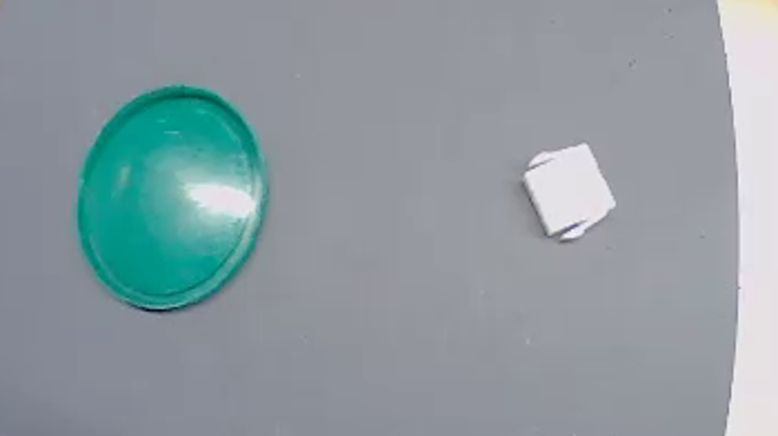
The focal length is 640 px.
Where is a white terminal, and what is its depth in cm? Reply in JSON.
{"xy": [567, 190], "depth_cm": 21.2}
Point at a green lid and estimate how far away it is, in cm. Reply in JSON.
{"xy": [167, 196], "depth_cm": 21.9}
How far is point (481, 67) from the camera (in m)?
0.236
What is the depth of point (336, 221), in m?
0.220
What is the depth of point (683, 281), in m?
0.214
